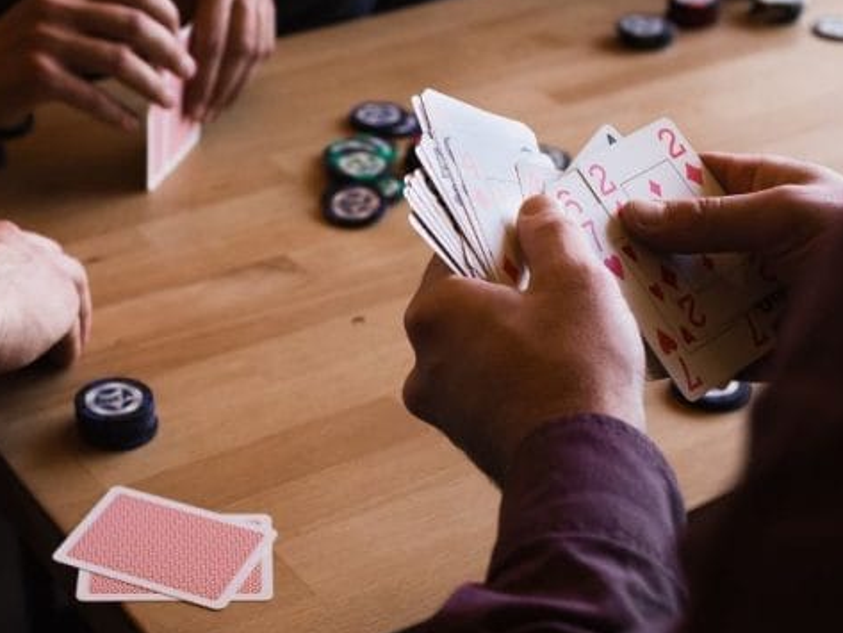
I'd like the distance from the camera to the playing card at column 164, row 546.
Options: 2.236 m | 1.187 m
1.187 m
